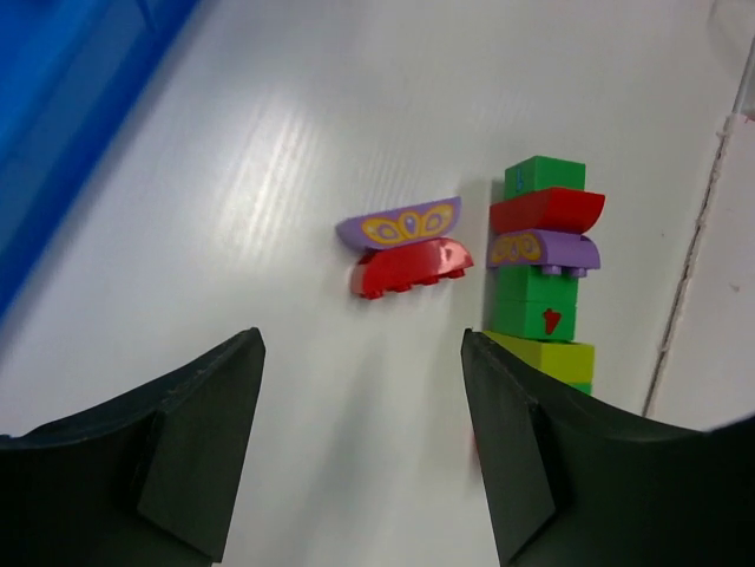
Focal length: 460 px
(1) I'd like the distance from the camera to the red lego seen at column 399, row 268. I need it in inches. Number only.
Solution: 9
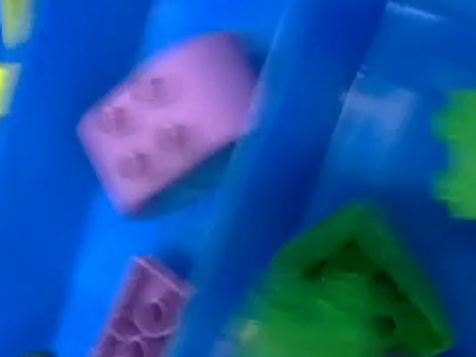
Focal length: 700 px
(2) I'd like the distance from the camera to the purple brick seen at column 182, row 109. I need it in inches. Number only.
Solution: 8
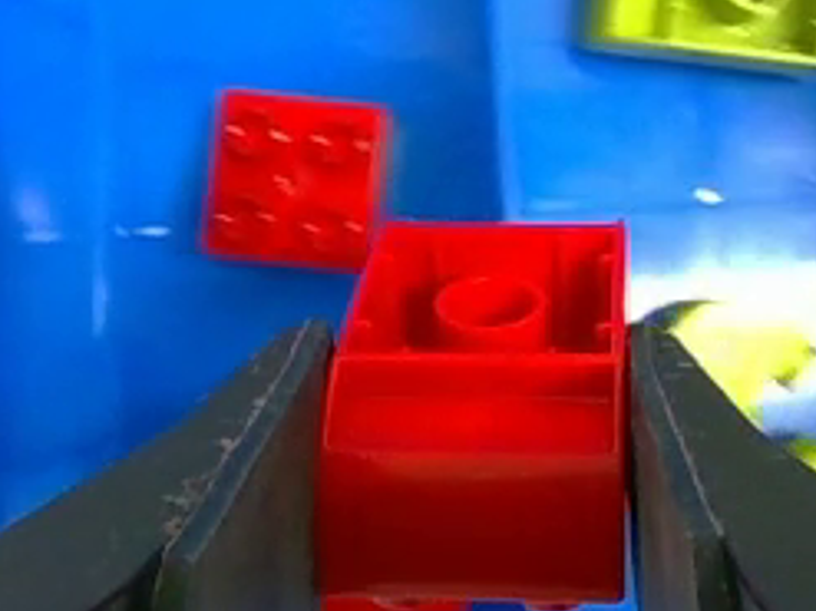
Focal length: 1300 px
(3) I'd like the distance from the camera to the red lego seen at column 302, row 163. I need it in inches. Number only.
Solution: 10
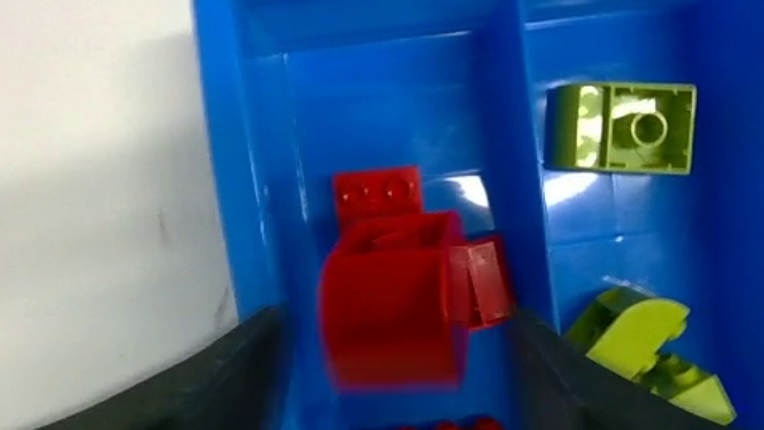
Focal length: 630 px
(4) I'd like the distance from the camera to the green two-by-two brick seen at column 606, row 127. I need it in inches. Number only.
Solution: 9
